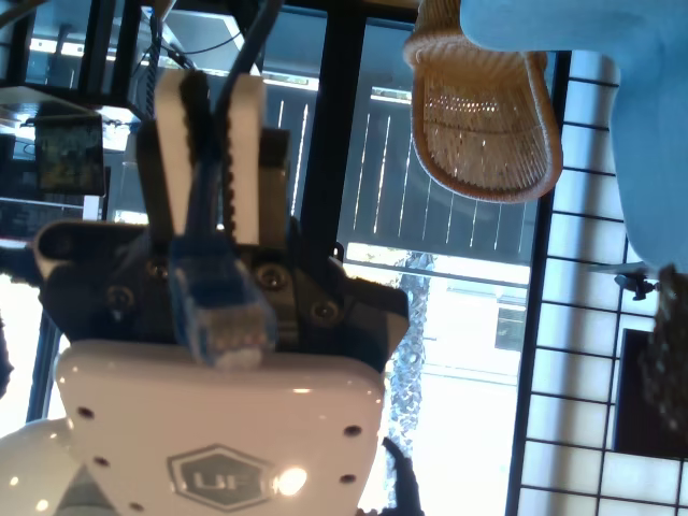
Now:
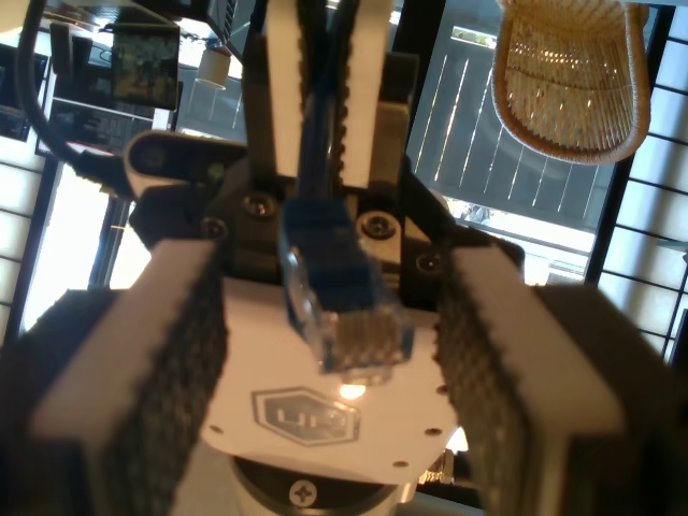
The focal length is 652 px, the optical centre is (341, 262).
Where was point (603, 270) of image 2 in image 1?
[543, 300]
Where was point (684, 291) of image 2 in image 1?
[621, 312]
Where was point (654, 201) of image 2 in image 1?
[579, 230]
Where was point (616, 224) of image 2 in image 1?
[548, 255]
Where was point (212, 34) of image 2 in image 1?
[134, 119]
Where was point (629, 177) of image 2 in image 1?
[553, 210]
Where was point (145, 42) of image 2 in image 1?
[68, 133]
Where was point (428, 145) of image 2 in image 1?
[363, 200]
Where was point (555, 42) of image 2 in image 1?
[465, 93]
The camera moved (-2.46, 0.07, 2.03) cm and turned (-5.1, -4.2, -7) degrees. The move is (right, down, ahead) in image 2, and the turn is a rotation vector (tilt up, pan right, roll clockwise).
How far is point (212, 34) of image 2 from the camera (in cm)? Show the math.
Match in image 1: (134, 119)
Lens distortion: small
Corrected for the turn = (134, 119) rotated by (5.1, 4.2, 7) degrees = (203, 39)
Parallax in x = 203 - 212 = -9 px, too small to triangulate
Depth by eye ≈ 174.7 cm
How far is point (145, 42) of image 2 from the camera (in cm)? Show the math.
Match in image 1: (68, 133)
Lens distortion: small
Corrected for the turn = (68, 133) rotated by (5.1, 4.2, 7) degrees = (138, 46)
Parallax in x = 138 - 145 = -7 px, too small to triangulate
Depth by eye ≈ 179.8 cm
